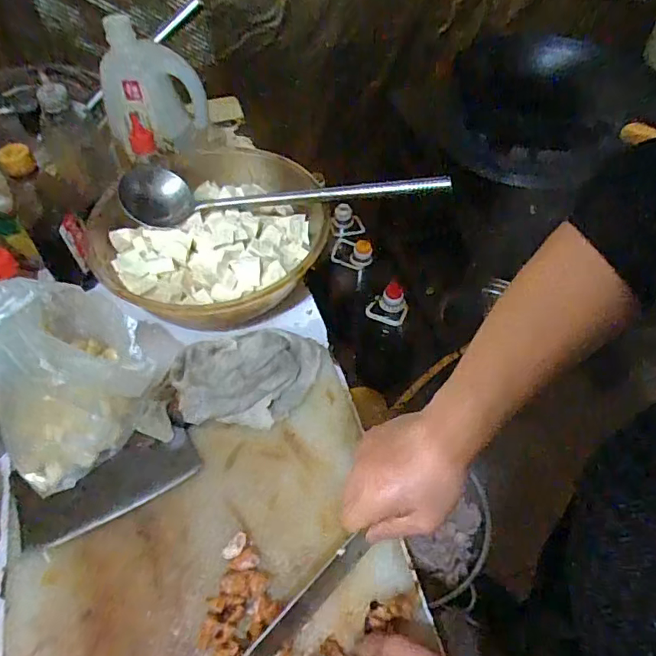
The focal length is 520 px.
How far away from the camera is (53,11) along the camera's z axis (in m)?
1.137

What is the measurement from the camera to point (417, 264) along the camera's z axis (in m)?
1.539

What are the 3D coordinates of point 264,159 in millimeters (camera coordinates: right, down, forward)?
(-91, -241, 740)

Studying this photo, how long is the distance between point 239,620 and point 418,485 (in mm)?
216

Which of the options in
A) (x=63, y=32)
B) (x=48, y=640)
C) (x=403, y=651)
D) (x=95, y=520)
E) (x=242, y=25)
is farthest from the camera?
(x=242, y=25)

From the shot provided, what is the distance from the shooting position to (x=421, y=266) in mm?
1546

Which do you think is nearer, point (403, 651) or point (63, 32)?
point (403, 651)

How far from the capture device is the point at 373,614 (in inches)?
17.41

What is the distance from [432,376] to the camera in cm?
123.2

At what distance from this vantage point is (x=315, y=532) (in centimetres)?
51.2

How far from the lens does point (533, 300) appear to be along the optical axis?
0.390m

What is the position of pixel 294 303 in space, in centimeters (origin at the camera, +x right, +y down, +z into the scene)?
(-4.5, -3.4, 70.6)

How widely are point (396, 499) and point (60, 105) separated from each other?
564 mm

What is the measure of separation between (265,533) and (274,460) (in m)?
0.072

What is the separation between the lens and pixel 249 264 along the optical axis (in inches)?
24.20

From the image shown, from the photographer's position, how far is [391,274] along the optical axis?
1.547 m

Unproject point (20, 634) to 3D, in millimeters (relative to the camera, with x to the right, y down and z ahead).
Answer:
(-274, 273, 462)

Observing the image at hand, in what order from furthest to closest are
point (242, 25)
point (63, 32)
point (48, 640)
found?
point (242, 25)
point (63, 32)
point (48, 640)

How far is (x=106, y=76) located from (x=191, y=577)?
0.644 m

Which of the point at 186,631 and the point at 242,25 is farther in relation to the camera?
the point at 242,25

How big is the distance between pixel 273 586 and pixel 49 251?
49.5 cm

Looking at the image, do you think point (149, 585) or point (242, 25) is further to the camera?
point (242, 25)

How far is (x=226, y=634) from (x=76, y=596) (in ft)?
0.482
